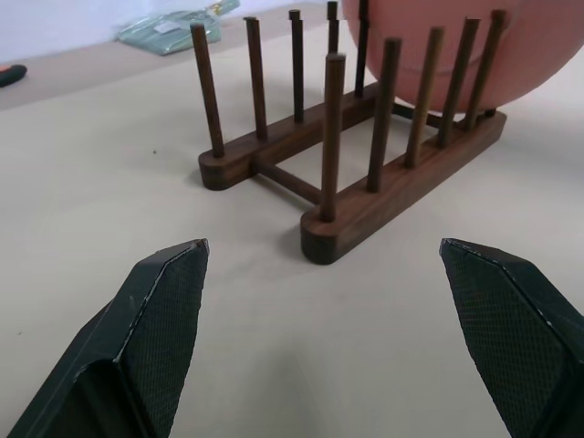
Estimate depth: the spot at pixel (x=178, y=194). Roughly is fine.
about 0.22 m

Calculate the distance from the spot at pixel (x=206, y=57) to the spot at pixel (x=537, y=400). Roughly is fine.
about 0.20 m

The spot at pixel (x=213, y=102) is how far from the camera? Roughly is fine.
about 0.21 m

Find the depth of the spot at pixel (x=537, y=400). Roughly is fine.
about 0.06 m

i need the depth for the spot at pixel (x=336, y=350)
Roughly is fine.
about 0.14 m

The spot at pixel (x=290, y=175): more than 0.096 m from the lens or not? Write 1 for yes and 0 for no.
1

